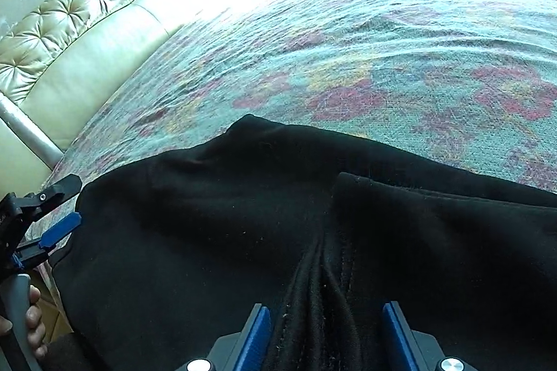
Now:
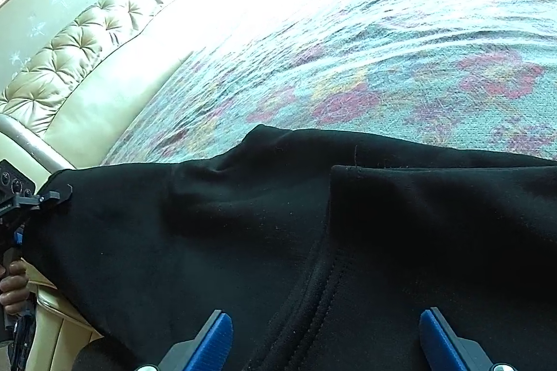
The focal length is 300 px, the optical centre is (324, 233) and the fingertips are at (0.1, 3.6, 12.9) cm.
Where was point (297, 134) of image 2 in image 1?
[291, 131]
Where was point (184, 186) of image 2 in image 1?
[162, 179]
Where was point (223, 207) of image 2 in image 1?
[201, 206]
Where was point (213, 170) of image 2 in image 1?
[192, 160]
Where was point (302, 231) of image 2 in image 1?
[290, 247]
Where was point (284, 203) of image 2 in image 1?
[270, 210]
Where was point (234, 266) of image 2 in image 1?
[210, 278]
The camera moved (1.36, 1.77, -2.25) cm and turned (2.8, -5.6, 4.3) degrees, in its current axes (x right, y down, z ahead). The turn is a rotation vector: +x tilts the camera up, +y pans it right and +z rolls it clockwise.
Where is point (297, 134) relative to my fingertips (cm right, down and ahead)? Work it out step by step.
In image 1: (291, 131)
Lens distortion: small
With the camera's turn undone = (291, 131) rotated by (-2.8, 5.6, -4.3) degrees = (314, 149)
Parallax in x = 314 - 297 = 17 px
Pixels from centre = 314 - 324 = -10 px
Depth = (focal length * move right - pixels from centre * move ahead) / parallax = (300 * 1.36 - (-10) * (-2.25)) / 17 = (408 - 22.5) / 17 = 385.5 / 17 = 22.7 cm
Right of the camera ≈ -2.2 cm
Down from the camera ≈ -7.8 cm
Offset = (right, down, depth) - fingertips = (-2.2, -7.8, 22.7) - (0.1, 3.6, 12.9) = (-2.3, -11.4, 9.8) cm
Between the fingers? no
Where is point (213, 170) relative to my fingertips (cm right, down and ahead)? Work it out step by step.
In image 1: (192, 160)
Lens distortion: large, but it has little effect on this depth
With the camera's turn undone = (192, 160) rotated by (-2.8, 5.6, -4.3) degrees = (222, 186)
Parallax in y = 186 - 170 = 16 px
Pixels from centre = 186 - 233 = -47 px
Depth = (focal length * move down - pixels from centre * move ahead) / parallax = (300 * 1.77 - (-47) * (-2.25)) / 16 = (531 - 105.75) / 16 = 425.25 / 16 = 26.6 cm
Right of the camera ≈ -10.6 cm
Down from the camera ≈ -6.0 cm
Offset = (right, down, depth) - fingertips = (-10.6, -6.0, 26.6) - (0.1, 3.6, 12.9) = (-10.7, -9.6, 13.7) cm
Between the fingers? no
